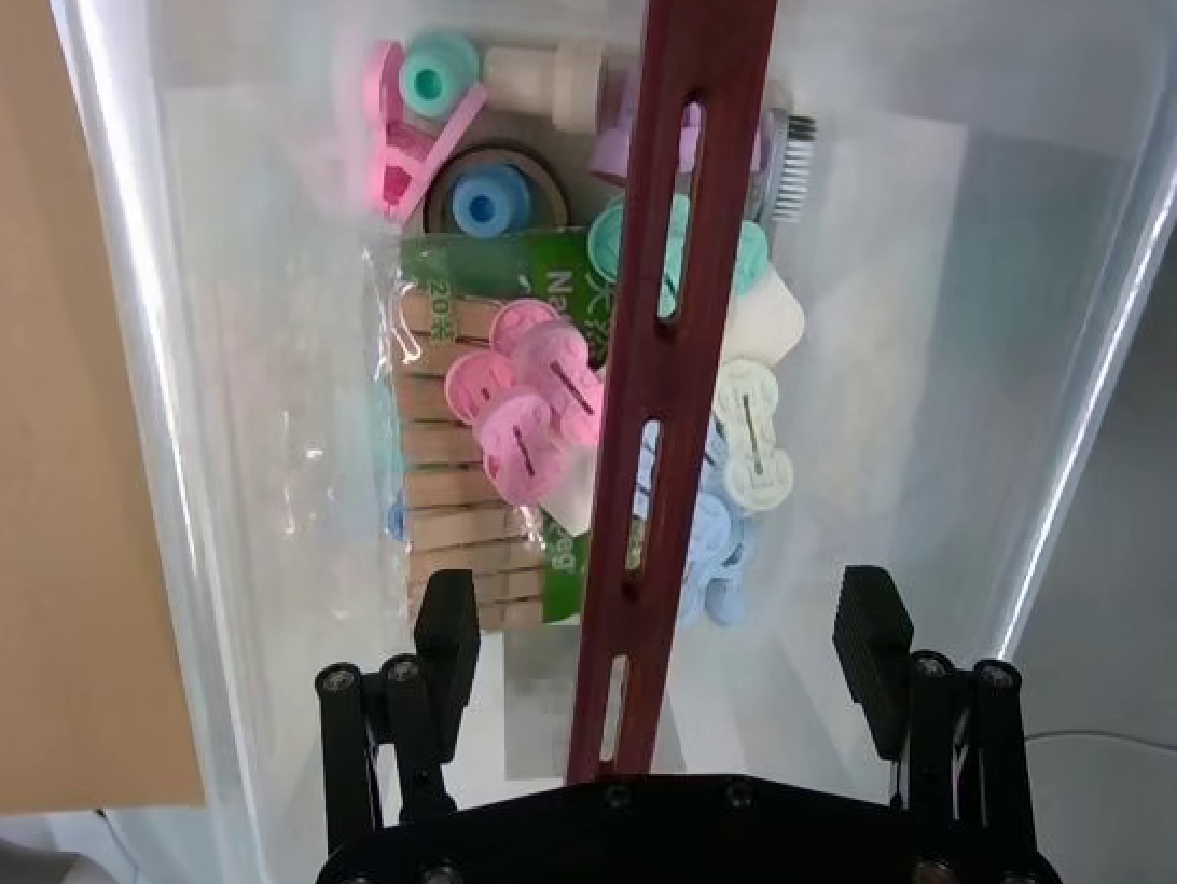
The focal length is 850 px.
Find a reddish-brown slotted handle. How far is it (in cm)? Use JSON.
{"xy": [705, 44], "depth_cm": 12.2}
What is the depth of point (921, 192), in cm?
29.1
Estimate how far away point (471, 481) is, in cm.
29.5
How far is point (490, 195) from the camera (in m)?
0.267
